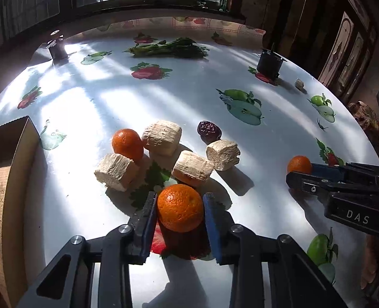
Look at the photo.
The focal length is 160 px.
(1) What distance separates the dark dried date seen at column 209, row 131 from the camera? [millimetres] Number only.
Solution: 169
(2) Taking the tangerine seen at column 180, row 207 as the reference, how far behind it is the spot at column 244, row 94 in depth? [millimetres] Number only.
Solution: 159
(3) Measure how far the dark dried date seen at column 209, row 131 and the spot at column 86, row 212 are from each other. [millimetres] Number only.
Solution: 142
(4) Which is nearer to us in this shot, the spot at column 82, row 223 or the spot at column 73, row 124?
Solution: spot at column 82, row 223
